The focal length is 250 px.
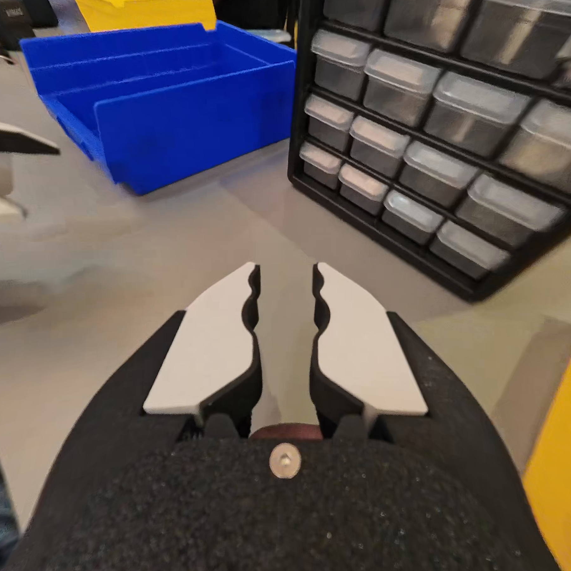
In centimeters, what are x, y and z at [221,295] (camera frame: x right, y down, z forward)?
(-2.5, 0.4, 10.0)

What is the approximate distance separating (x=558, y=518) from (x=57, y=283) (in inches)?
14.90

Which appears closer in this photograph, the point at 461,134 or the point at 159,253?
the point at 461,134

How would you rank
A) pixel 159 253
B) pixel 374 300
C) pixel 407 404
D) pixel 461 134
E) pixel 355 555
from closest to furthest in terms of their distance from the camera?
pixel 355 555 < pixel 407 404 < pixel 374 300 < pixel 461 134 < pixel 159 253

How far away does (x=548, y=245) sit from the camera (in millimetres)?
175

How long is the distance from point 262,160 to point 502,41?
281 millimetres

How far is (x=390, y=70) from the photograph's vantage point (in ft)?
0.620

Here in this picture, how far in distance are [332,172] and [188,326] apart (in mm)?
256

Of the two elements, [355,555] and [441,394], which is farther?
[441,394]

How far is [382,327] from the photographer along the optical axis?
0.283 ft

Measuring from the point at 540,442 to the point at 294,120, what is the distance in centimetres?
34.8

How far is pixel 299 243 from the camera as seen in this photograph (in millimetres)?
283

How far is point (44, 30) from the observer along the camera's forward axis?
73.1 cm

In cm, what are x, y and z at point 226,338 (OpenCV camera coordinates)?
(-1.9, 1.7, 8.1)

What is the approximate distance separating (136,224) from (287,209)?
17.2 cm

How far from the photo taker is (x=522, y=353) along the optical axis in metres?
0.222

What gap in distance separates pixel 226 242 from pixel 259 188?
10.5 cm

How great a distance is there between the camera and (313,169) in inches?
12.24

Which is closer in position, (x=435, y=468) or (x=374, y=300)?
(x=435, y=468)

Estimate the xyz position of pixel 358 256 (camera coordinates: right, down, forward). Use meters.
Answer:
(0.080, -0.033, 0.277)

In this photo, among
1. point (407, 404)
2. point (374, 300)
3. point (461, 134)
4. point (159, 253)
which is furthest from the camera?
point (159, 253)

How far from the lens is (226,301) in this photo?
0.318 ft

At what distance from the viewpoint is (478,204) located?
0.663ft
